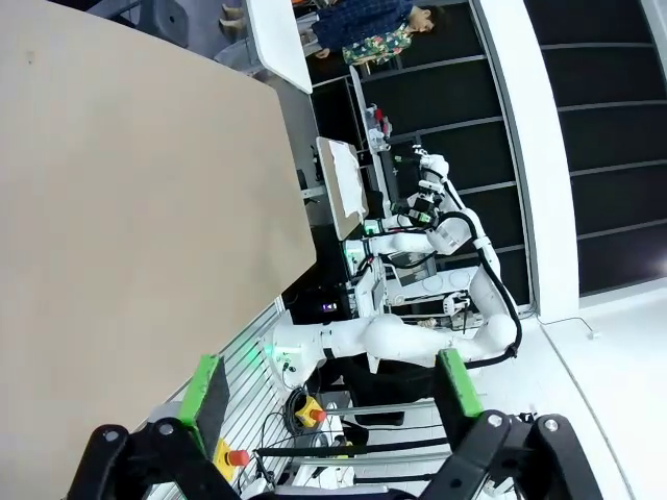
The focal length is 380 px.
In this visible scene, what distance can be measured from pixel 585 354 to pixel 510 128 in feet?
8.764

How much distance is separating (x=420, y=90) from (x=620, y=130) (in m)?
2.577

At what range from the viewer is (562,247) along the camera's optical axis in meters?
4.021

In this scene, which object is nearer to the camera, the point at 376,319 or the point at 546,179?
the point at 376,319

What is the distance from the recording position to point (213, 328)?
0.634 m

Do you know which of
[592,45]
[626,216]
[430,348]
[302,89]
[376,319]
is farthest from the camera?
[626,216]

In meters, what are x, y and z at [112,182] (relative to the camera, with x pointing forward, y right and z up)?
(0.453, -0.305, 0.101)

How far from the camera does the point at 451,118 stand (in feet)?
13.601

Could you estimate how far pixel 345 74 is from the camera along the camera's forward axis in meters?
4.040

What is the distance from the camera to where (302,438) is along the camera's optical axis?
1165 millimetres

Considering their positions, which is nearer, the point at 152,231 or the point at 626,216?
the point at 152,231

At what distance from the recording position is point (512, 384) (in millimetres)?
3313

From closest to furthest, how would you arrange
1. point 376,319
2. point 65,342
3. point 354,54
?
point 65,342 < point 376,319 < point 354,54

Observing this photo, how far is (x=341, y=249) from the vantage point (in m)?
2.112

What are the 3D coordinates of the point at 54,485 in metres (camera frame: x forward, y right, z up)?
(0.266, -0.296, -0.245)

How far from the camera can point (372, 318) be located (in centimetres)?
110.9

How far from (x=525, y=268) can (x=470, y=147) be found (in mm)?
1707

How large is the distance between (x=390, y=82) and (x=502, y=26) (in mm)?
1551

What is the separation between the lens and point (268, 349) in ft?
3.556

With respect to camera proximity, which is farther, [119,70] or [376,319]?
[376,319]

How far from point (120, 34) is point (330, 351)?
953mm

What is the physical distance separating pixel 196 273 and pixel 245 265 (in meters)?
0.178

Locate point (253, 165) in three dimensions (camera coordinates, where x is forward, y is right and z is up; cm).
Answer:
(90.5, -19.7, 22.5)
